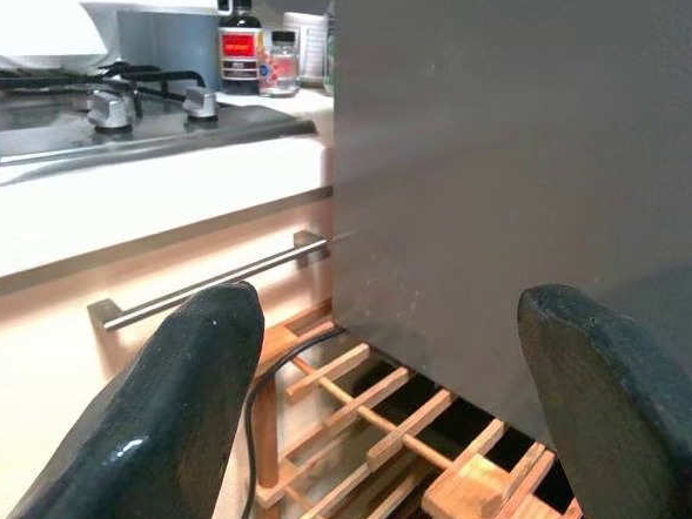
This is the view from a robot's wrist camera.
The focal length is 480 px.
Tell me how far into the scene the spot at pixel <122, 256> sits, measured from the camera. -> About 33.0 centimeters
Tell me how far into the scene the hob at pixel <103, 123> sits, measured from the camera. -> About 37.2 centimeters
Tell me how far into the scene the spot at pixel <205, 499> sits, measured from the camera. -> About 7.2 centimeters
Tell me how far into the scene the spot at pixel <0, 46> sits, measured from the camera. -> About 51.7 centimeters
Tell me how far into the scene the spot at pixel <96, 243> sits, measured from the camera. -> About 30.8 centimeters
